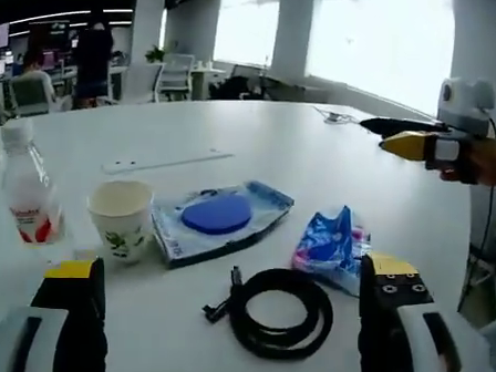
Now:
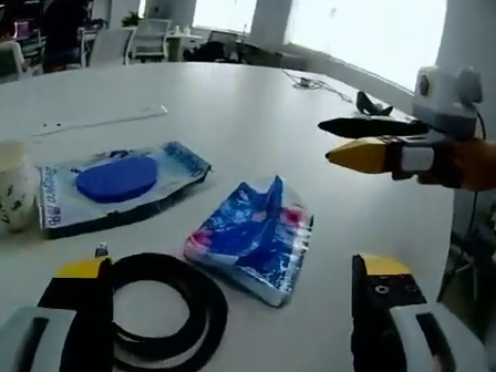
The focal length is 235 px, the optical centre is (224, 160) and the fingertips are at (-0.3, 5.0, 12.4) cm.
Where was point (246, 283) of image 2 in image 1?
[343, 284]
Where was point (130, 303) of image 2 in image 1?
[265, 307]
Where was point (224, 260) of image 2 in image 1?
[324, 270]
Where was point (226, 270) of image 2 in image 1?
[328, 276]
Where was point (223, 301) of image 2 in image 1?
[327, 300]
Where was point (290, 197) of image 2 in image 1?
[354, 221]
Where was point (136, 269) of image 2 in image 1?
[265, 282]
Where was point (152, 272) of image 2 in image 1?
[275, 284]
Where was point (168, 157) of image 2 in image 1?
[253, 194]
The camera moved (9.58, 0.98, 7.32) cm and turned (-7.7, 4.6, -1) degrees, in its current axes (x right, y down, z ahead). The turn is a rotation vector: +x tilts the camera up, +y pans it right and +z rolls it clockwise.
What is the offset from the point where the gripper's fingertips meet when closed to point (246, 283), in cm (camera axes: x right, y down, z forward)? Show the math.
Match in image 1: (343, 284)
Lens distortion: too large to triangulate
Estimated depth ≈ 17.7 cm
Right of the camera ≈ 1.8 cm
Down from the camera ≈ 10.2 cm
Offset = (right, down, depth) - fingertips = (1.8, 10.2, 17.7) - (-0.3, 5.0, 12.4) = (2.1, 5.2, 5.3) cm
Would the fingertips close on that exact spot? no
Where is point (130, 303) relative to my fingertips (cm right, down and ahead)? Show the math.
Match in image 1: (265, 307)
Lens distortion: too large to triangulate
Estimated depth ≈ 15.2 cm
Right of the camera ≈ -7.6 cm
Down from the camera ≈ 11.5 cm
Offset = (right, down, depth) - fingertips = (-7.6, 11.5, 15.2) - (-0.3, 5.0, 12.4) = (-7.3, 6.5, 2.8) cm
Would the fingertips close on that exact spot? no
